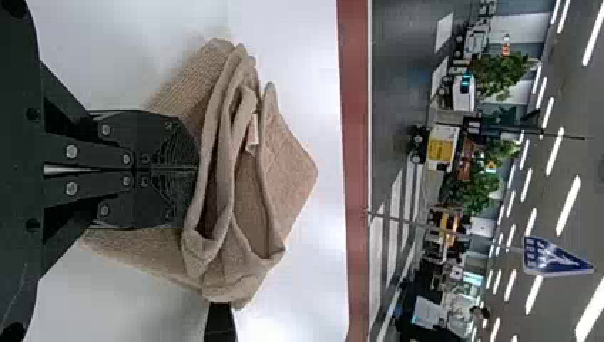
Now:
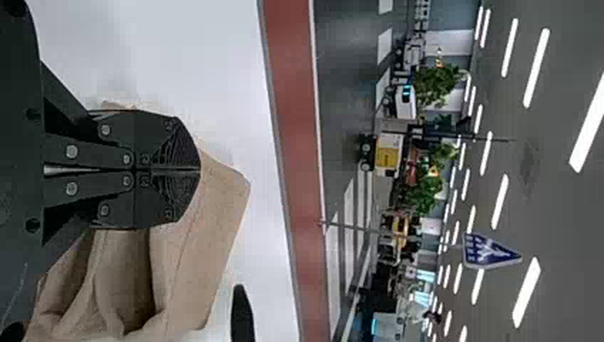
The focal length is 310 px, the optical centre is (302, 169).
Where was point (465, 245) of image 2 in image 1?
[524, 249]
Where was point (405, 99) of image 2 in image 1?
[463, 89]
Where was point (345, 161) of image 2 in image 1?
[395, 152]
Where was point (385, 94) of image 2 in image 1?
[441, 84]
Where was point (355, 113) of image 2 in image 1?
[408, 103]
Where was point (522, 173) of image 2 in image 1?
[599, 175]
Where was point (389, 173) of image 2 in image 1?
[441, 166]
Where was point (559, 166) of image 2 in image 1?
out of view
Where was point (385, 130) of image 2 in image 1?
[439, 122]
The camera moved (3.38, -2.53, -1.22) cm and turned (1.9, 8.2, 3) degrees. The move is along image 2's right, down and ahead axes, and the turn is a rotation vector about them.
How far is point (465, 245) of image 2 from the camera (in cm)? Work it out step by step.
In image 1: (524, 249)
Lens distortion: small
Without the rotation = (524, 249) rotated by (-1.9, -8.2, -3) degrees = (468, 243)
Parallax in x = 468 - 465 = 3 px, too small to triangulate
Depth by eye ≈ 311.9 cm
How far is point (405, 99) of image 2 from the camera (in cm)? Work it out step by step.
In image 1: (463, 89)
Lens distortion: small
Without the rotation = (463, 89) rotated by (-1.9, -8.2, -3) degrees = (405, 98)
Parallax in y = 98 - 99 = -1 px, too small to triangulate
Depth by eye ≈ 704.6 cm
